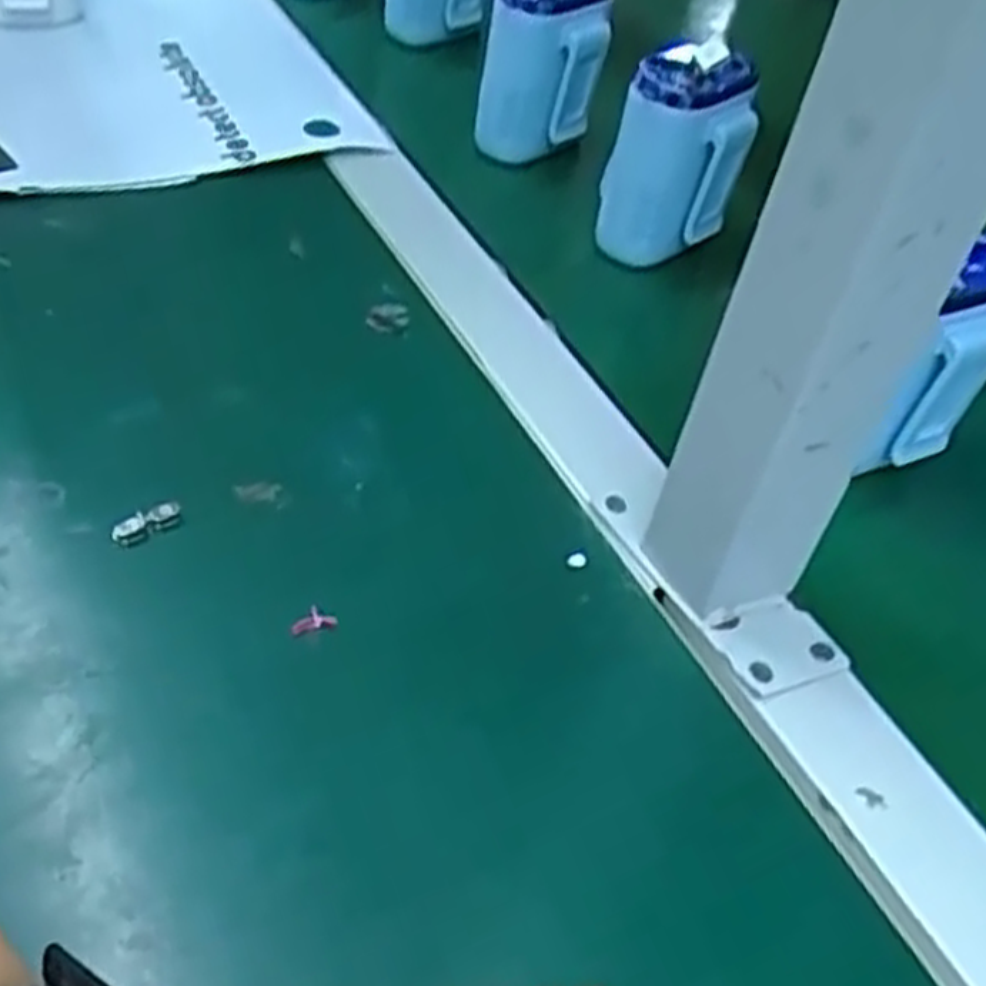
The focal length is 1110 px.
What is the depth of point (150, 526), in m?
0.382
